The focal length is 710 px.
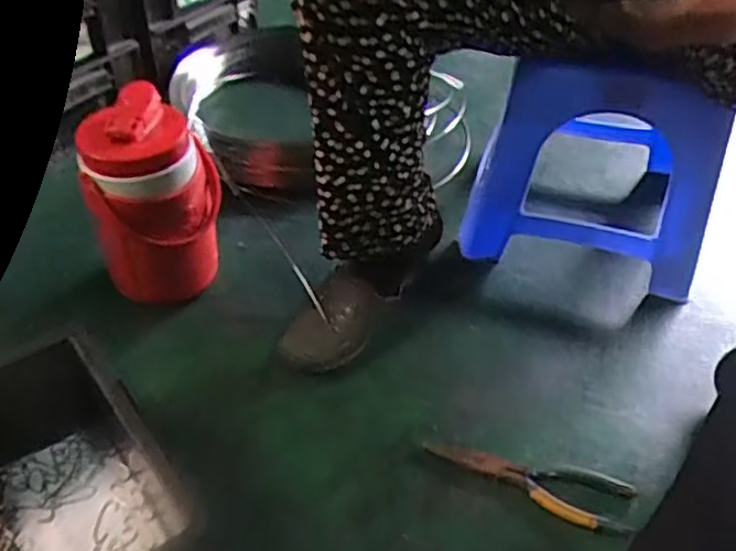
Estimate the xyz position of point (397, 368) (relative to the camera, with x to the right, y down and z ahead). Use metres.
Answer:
(0.031, 0.100, 0.764)

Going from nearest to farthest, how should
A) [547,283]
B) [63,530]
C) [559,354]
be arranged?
1. [63,530]
2. [559,354]
3. [547,283]

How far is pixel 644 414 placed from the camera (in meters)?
0.717

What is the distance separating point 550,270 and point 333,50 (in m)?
0.403

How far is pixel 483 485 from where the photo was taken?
2.147 feet

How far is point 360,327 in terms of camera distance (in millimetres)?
781

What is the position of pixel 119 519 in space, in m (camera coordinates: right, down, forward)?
(-0.218, 0.214, 0.626)

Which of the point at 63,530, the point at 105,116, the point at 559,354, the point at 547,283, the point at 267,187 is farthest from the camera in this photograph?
the point at 267,187

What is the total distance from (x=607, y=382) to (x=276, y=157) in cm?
50.9

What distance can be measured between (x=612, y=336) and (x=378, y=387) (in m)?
0.269

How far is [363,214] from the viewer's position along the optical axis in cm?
71.1

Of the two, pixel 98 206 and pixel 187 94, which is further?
pixel 187 94

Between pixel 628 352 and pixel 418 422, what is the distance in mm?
250

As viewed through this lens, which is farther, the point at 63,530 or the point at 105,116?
the point at 105,116

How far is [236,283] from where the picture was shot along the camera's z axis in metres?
0.850

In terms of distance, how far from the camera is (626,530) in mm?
608

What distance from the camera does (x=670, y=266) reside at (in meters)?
0.817

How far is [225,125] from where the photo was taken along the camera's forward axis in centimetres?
113.3

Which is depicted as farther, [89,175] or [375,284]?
[375,284]

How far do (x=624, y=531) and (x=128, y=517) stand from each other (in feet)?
1.407

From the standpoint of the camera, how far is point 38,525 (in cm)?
61.8

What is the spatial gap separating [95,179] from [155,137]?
0.073 m

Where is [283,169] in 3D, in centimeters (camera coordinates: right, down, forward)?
(-11.4, -14.4, 96.6)
